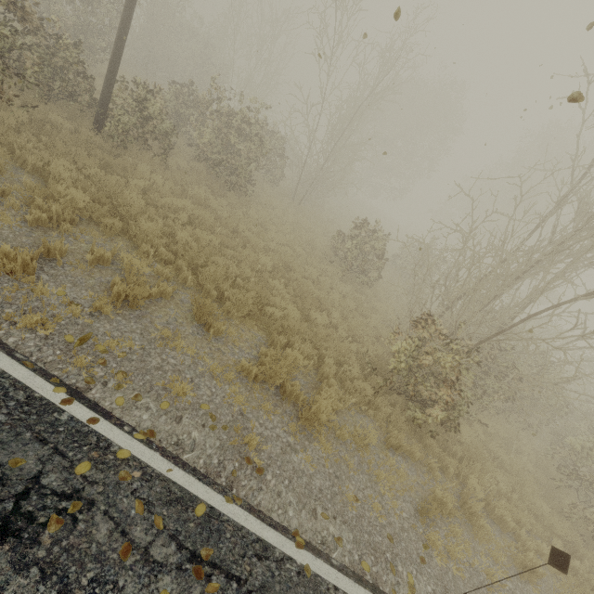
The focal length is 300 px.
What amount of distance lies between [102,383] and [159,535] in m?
2.09

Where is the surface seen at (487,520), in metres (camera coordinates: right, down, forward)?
(4.23, 4.95, 6.59)

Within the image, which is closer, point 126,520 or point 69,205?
point 126,520

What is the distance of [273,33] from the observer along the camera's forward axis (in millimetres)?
22109

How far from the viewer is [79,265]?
5523mm

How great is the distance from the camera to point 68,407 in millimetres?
3596

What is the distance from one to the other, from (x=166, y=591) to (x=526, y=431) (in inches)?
523

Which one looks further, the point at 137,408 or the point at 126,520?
the point at 137,408

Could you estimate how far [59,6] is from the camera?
43.0 feet

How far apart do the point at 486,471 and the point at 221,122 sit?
51.2 feet

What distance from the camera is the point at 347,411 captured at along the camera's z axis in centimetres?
671

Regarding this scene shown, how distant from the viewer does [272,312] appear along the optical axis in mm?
7527

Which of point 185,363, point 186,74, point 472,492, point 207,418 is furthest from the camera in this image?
point 186,74

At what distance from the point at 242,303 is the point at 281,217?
8495mm

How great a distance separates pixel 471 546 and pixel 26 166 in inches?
494

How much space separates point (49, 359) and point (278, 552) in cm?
390

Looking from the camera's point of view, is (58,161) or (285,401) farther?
(58,161)

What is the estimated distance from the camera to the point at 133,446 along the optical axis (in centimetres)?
367

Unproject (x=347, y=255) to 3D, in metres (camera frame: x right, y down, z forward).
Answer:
(2.27, -1.85, 13.33)

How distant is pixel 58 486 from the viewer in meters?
2.99

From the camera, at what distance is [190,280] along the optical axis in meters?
6.88

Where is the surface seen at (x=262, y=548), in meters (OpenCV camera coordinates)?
(-0.42, 3.06, 3.62)

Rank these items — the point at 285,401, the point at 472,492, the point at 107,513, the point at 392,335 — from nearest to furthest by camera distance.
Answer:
the point at 107,513
the point at 285,401
the point at 472,492
the point at 392,335
